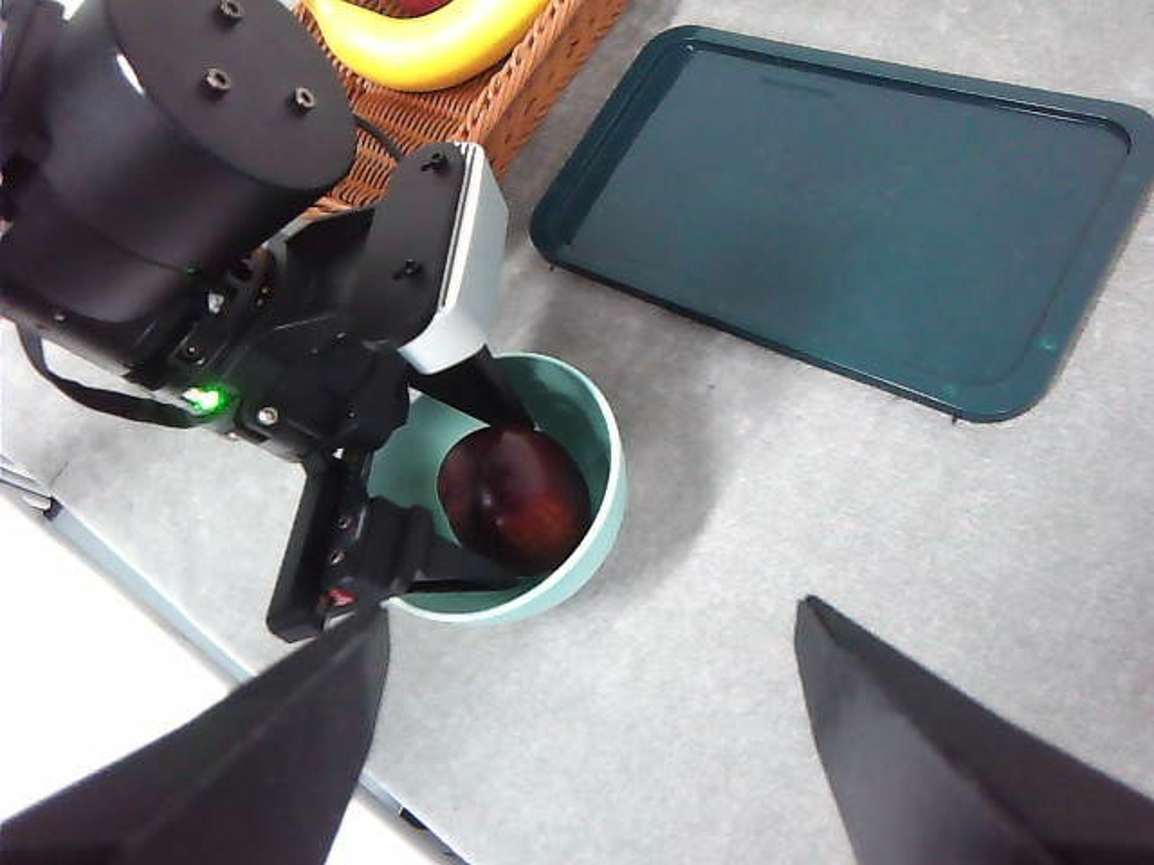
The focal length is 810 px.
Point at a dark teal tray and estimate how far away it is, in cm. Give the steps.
Position in the image: (864, 217)
Edge pixels: (610, 99), (1101, 284)
Span in pixels = sqrt((1101 - 610)^2 + (284 - 99)^2) = 525 px
Real span: about 26.8 cm
Distance = focal length * real span / span in pixels = 810 * 26.8 / 525 = 41.3 cm
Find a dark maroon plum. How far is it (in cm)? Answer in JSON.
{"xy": [514, 496], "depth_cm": 31.2}
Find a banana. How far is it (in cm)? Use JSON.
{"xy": [422, 36], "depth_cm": 47.0}
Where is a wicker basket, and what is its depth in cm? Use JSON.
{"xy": [541, 74], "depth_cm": 45.0}
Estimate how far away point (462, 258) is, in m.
0.22
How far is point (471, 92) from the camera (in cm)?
49.6
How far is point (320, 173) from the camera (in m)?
0.19
